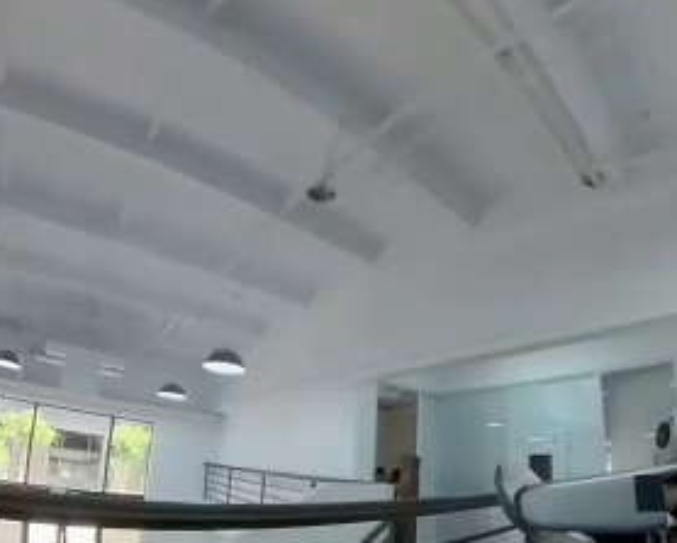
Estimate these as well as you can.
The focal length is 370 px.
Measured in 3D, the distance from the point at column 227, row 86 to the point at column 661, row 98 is 3.06 m.
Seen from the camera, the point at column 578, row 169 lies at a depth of 2.57 m.
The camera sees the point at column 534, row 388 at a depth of 4.20 m.
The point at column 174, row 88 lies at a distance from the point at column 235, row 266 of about 2.39 m.
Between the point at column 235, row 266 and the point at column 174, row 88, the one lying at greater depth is the point at column 235, row 266.
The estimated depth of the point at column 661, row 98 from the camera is 2.01 m.
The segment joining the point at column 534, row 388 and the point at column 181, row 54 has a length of 5.02 m.
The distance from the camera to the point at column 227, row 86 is 2.79 m.
